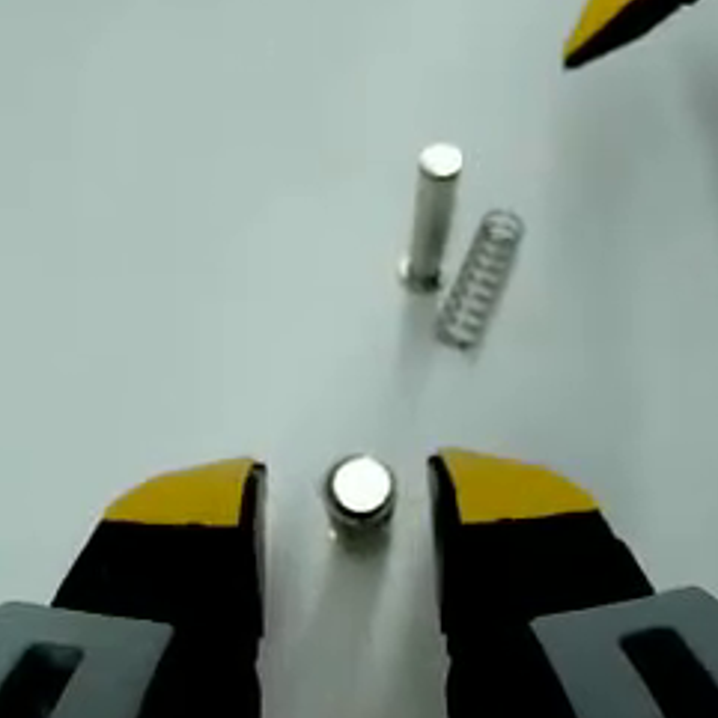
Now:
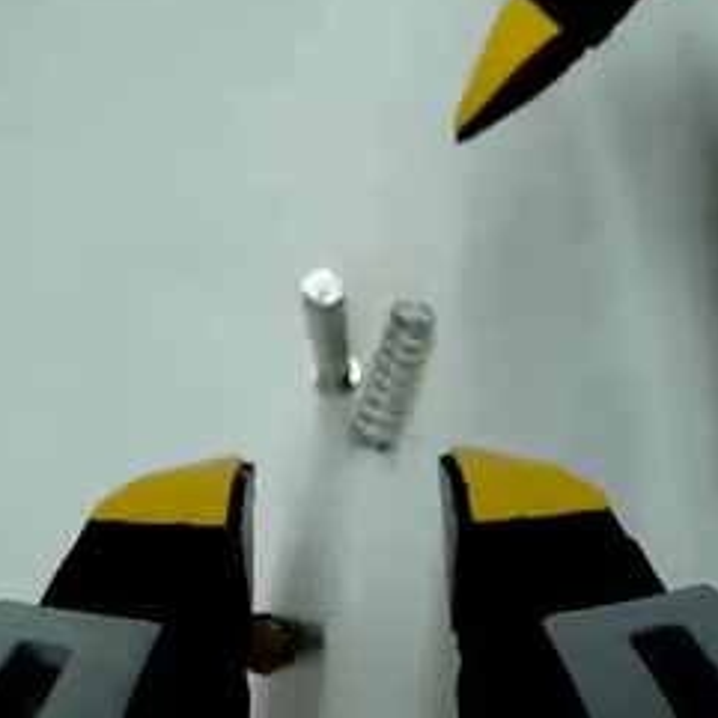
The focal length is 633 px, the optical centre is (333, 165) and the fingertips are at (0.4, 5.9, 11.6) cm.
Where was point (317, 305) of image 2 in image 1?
[432, 176]
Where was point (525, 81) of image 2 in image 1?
[632, 19]
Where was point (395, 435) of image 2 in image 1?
[476, 338]
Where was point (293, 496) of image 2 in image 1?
[364, 401]
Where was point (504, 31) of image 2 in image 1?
out of view
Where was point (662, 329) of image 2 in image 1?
out of view
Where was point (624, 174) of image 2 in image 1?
[699, 142]
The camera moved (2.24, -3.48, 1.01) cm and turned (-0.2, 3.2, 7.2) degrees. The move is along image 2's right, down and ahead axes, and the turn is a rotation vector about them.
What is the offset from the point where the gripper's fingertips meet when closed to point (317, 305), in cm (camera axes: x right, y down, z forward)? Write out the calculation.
Same point in image 1: (432, 176)
Lens distortion: small
With the camera's turn undone = (432, 176) rotated by (0.2, -3.2, -7.2) degrees = (397, 164)
Parallax in y = 164 - 305 = -141 px
Pixels from centre = 164 - 165 = -1 px
Depth = (focal length * move down - pixels from centre * move ahead) / parallax = (633 * (-3.48) - (-1) * 1.01) / (-141) = (-2202.84 - (-1.01)) / (-141) = -2201.83 / (-141) = 15.6 cm
Right of the camera = (x - centre x) * depth / focal length = (317 - 333) * 15.6 / 633 = -0.4 cm
Down from the camera = (y - centre y) * depth / focal length = (305 - 165) * 15.6 / 633 = 3.5 cm
From the fingertips = (right, down, depth) - fingertips = (-0.4, 3.5, 15.6) - (0.4, 5.9, 11.6) = (-0.8, -2.4, 4.0) cm
Would closing now pinch that exact spot? no
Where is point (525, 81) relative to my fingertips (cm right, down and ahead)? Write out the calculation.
Same point in image 1: (632, 19)
Lens distortion: too large to triangulate
Depth ~ 18.9 cm
Right of the camera ~ 6.0 cm
Down from the camera ~ -2.6 cm
From the fingertips = (right, down, depth) - fingertips = (6.0, -2.6, 18.9) - (0.4, 5.9, 11.6) = (5.6, -8.5, 7.3) cm
Would closing now pinch that exact spot? no
